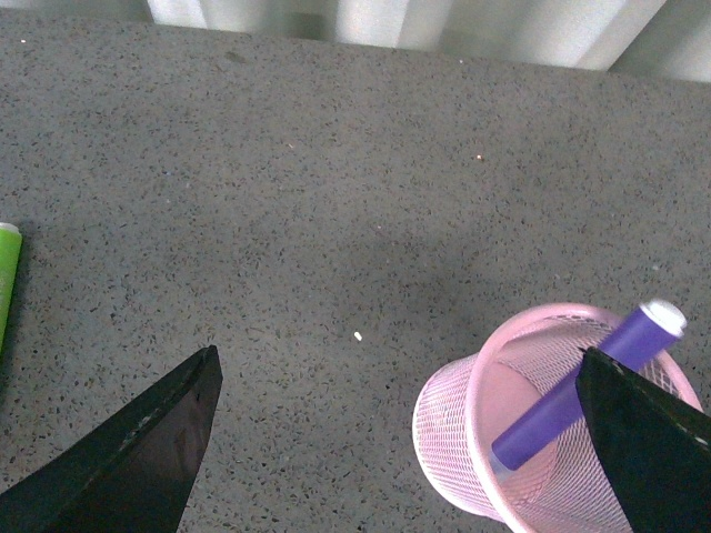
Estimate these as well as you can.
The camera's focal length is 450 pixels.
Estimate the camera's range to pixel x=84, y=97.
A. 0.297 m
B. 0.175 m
A.
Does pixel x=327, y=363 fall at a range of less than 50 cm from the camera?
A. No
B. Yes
B.
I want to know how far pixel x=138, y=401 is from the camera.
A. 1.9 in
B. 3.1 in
B.
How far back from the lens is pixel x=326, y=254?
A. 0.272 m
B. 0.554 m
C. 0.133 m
A.
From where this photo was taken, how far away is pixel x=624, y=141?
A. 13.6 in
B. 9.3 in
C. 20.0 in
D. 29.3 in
A.
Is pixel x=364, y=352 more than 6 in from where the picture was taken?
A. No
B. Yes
B.
